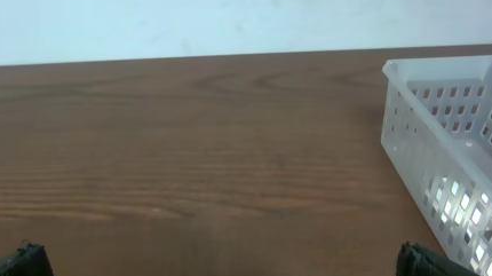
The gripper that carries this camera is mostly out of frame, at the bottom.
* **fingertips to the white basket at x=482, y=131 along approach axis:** 27.9 centimeters.
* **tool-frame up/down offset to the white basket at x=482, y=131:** 9.6 centimeters down.
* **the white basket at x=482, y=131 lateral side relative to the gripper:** Right.
